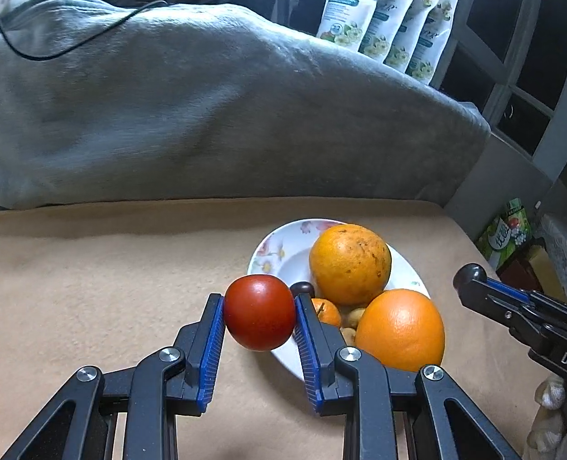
Which is farther out, the surface at 479,138 or the surface at 237,298? -> surface at 479,138
In this picture, how far from the camera is the surface at 380,138? [mm] Just the number. -> 302
Of the surface at 449,253 and the surface at 158,38, which has the smaller depth? -> surface at 158,38
how far between the surface at 37,241 and the surface at 380,138
[mm] Just the number. -> 378
Let me know the depth of the surface at 37,241. [mm] Just the number. -> 180
How far is the surface at 426,271 from me, looking through this camera? [mm] Just the number. -> 316
Estimate the distance that separates the surface at 426,271 and the surface at 158,38. [mm] Just the number. -> 370
